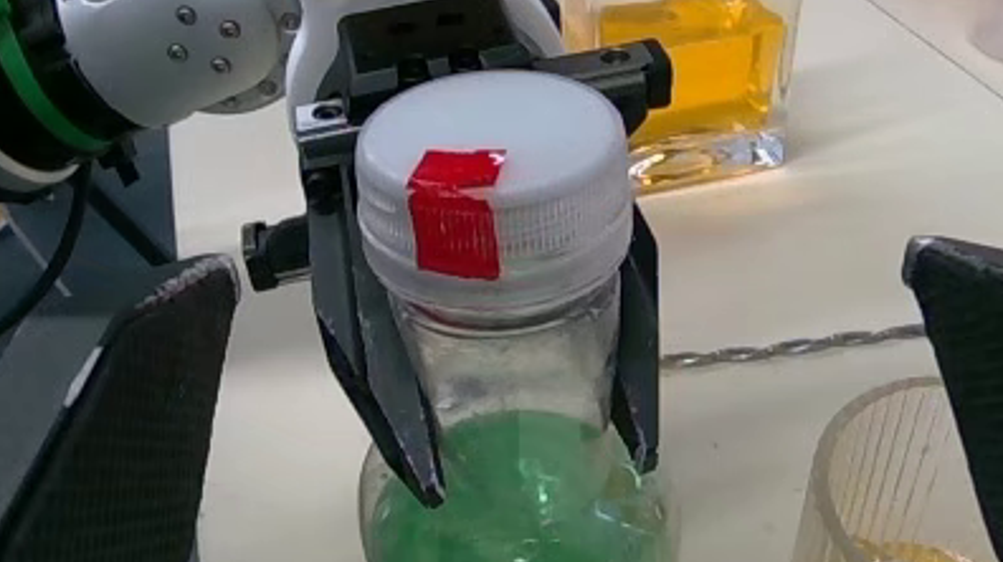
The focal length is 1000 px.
The white cap — how wide is it in reality? Answer in millimetres.
Approx. 34 mm.
